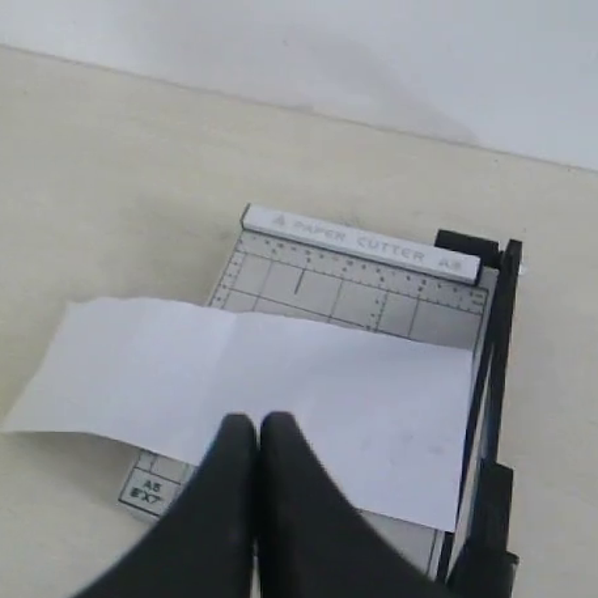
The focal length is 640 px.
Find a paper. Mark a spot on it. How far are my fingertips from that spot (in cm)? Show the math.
Where the fingertips would meet: pixel (258, 461), depth ≈ 12.1 cm
Paper: pixel (147, 373), depth ≈ 41.5 cm
Ahead = object depth - fingertip depth = 41.5 - 12.1 = 29.4 cm
Right of the fingertips ≈ -7.1 cm
Down from the fingertips ≈ 2.7 cm
Distance = √(ahead² + right² + down²) = √(29.4² + (-7.1)² + 2.7²) = 30.4 cm
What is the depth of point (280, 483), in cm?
9.1
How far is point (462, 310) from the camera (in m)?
0.412
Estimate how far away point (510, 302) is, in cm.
39.4
